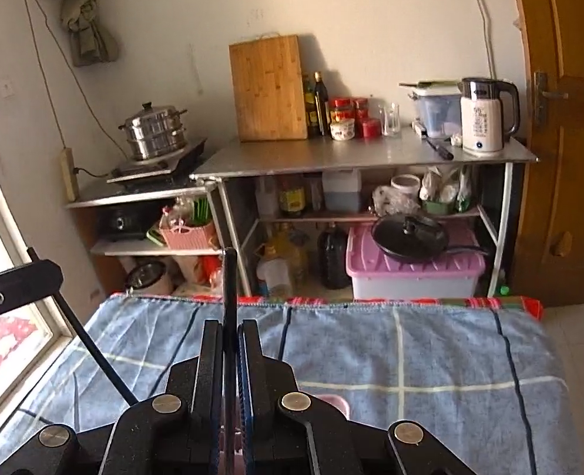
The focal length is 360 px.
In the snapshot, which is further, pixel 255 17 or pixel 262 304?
pixel 255 17

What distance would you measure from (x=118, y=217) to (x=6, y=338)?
1.080 m

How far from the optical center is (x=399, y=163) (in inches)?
42.86

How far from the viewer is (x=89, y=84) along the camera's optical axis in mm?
1445

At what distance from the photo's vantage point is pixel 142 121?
130.4 centimetres

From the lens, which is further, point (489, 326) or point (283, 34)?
point (283, 34)

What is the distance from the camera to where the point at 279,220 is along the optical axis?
160.2 centimetres

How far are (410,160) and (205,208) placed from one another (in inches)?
30.34

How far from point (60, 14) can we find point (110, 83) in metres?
0.465

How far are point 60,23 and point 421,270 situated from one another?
1.885 m

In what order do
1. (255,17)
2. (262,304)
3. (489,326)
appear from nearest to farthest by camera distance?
1. (489,326)
2. (262,304)
3. (255,17)

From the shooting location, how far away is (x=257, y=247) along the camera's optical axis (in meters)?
1.596

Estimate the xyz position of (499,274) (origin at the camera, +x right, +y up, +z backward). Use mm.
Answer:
(816, -138, -1240)

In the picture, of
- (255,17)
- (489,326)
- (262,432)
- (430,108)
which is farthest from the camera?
(255,17)

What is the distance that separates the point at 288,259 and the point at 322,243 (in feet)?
0.599

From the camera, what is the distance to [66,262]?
1.385 meters

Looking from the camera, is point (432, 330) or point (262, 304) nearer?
point (432, 330)

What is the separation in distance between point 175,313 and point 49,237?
108.2cm

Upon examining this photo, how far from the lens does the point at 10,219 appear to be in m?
1.114

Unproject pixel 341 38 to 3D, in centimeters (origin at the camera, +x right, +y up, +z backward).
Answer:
(23.6, 81.5, -133.3)

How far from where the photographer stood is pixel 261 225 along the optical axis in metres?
1.653

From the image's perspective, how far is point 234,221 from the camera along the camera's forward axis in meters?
1.362

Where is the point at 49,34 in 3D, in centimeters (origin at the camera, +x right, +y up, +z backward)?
(-103.8, 93.6, -116.0)
